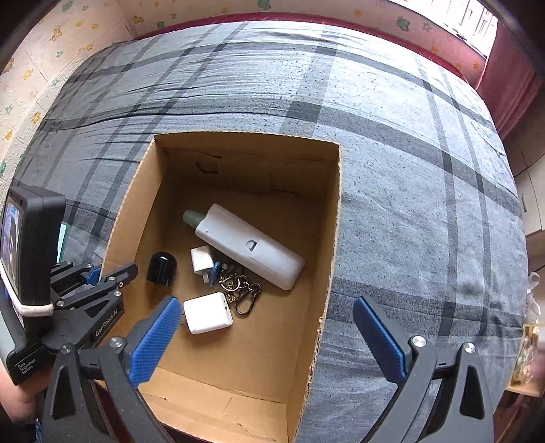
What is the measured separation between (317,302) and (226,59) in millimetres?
591

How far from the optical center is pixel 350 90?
34.1 centimetres

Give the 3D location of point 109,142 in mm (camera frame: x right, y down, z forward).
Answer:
(-375, -223, 353)

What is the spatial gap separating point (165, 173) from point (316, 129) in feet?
0.801

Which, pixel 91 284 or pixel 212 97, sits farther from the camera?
pixel 212 97

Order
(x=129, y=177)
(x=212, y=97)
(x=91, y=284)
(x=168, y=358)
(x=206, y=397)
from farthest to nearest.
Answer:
(x=212, y=97), (x=129, y=177), (x=168, y=358), (x=206, y=397), (x=91, y=284)

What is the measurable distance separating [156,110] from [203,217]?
334mm

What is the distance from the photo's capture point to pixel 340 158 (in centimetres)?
17.5

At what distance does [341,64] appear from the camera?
0.366 meters

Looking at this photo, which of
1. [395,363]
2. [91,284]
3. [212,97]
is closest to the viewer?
[395,363]

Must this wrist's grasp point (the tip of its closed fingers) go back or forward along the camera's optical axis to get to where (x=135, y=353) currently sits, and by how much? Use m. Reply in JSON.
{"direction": "back", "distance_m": 0.066}

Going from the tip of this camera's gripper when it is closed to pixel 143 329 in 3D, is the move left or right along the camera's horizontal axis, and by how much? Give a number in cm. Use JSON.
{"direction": "left", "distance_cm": 5.9}

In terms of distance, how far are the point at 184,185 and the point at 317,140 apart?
0.203 m

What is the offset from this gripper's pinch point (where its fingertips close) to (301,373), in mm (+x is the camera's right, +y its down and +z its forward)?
(29, 89, 33)

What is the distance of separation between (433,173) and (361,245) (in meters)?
0.214

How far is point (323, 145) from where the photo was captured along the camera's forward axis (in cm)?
18.5

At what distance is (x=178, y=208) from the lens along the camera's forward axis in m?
0.285

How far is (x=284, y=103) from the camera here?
0.333 metres

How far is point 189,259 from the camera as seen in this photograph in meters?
0.267

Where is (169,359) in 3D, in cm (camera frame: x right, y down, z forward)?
(-13.7, 16.9, 23.0)

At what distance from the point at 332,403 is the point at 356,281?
0.169 m

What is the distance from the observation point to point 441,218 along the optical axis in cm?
25.9

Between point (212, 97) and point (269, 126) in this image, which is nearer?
point (269, 126)

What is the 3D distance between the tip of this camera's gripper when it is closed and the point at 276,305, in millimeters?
126

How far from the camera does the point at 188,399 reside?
0.168 metres

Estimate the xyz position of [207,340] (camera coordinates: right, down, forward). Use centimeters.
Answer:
(-7.8, 13.2, 23.7)

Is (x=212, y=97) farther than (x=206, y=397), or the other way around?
(x=212, y=97)
